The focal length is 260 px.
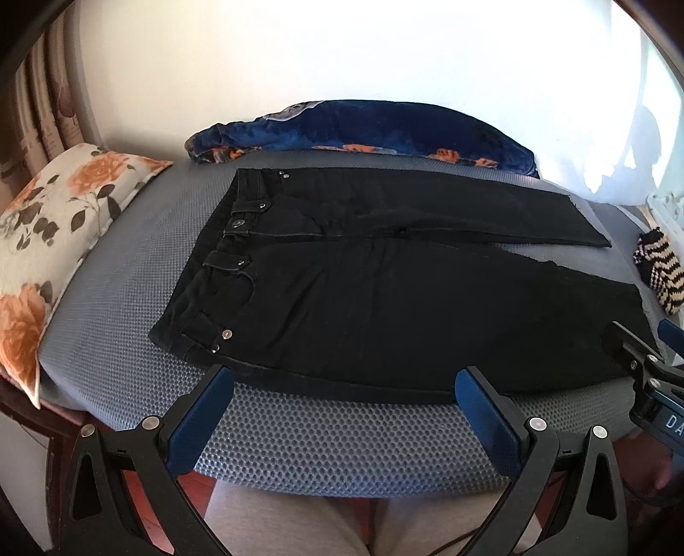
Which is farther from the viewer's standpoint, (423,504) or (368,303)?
(368,303)

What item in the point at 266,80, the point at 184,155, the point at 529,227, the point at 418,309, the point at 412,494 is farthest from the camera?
the point at 184,155

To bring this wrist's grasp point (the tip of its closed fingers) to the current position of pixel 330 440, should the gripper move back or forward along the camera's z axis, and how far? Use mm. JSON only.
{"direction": "forward", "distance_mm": 54}

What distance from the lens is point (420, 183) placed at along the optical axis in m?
0.417

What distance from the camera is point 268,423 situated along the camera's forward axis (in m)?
0.193

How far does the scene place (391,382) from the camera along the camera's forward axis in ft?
0.700

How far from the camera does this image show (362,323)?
0.249 metres

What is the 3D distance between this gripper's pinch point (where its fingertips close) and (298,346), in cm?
11.1

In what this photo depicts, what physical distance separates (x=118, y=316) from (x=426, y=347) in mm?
381

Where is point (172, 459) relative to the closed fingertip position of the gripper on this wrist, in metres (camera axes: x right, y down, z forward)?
(-0.051, 0.016, -0.077)

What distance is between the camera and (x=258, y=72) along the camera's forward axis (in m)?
0.433

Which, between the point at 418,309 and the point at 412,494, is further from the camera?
the point at 418,309

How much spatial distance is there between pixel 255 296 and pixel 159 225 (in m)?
0.285

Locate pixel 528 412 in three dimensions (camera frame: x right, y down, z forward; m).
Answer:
(0.180, 0.121, 0.187)

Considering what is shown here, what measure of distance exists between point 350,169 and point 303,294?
0.291 metres

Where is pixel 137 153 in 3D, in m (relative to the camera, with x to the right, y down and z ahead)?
(-0.672, -0.439, 0.578)

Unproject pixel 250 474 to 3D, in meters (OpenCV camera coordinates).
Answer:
(-0.074, 0.149, 0.163)

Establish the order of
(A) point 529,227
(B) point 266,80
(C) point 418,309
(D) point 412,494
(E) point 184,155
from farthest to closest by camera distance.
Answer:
1. (E) point 184,155
2. (B) point 266,80
3. (A) point 529,227
4. (C) point 418,309
5. (D) point 412,494

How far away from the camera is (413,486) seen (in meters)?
0.158

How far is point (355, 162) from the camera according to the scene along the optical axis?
0.477 meters

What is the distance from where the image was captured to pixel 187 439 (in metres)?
0.065

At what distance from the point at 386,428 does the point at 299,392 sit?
0.078m

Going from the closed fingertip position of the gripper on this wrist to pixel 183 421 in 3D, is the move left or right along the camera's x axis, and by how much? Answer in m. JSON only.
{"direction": "left", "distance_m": 0.052}

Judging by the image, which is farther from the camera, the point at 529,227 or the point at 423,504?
the point at 529,227

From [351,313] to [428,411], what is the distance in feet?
0.388

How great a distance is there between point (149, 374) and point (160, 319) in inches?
2.43

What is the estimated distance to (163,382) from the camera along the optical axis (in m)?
0.208
